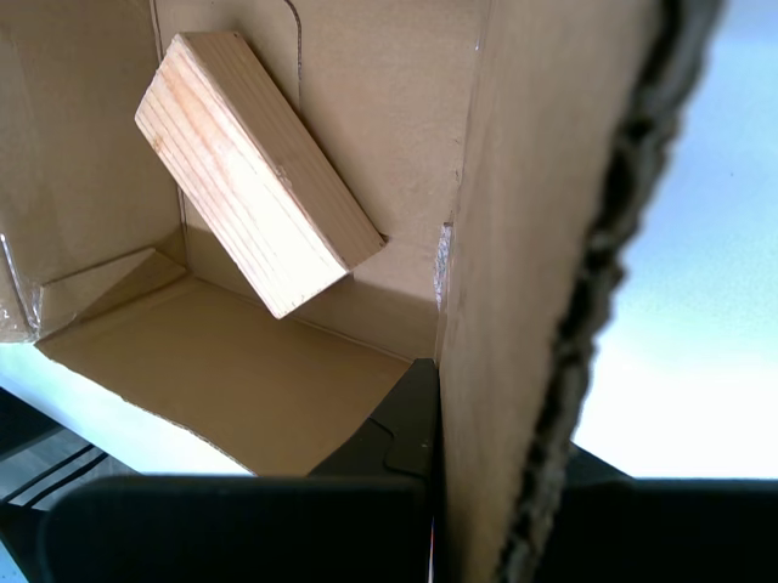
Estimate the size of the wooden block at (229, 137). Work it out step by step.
Real size ≈ 12.5 cm
Edges: (168, 50), (331, 283)
Size in pixels = sqrt((331 - 168)^2 + (283 - 50)^2) = 284 px
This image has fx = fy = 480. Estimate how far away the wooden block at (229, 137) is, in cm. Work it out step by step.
Depth = focal length * real size / size in pixels = 480 * 12.5 / 284 = 21.1 cm
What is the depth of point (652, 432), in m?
0.217
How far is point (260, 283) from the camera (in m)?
0.239
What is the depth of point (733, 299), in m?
0.182
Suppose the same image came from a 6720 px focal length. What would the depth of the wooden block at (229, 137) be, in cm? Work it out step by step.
Depth = focal length * real size / size in pixels = 6720 * 12.5 / 284 = 295.8 cm
